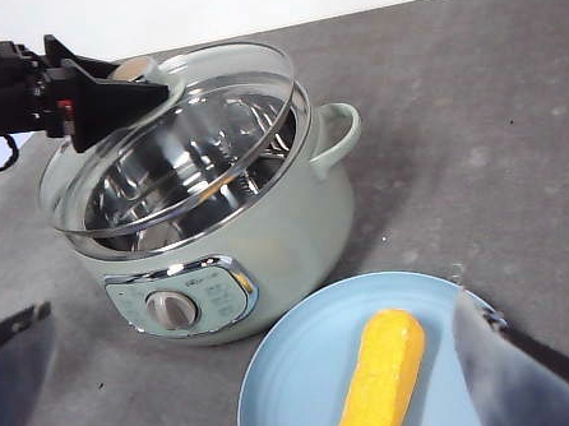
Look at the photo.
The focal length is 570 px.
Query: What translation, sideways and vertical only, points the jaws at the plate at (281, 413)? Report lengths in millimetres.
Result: Right by 17 mm, down by 226 mm
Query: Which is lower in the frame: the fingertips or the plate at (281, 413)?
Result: The plate at (281, 413)
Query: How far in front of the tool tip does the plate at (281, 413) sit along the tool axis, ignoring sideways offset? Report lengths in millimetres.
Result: 227 mm
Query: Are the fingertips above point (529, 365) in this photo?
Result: Yes
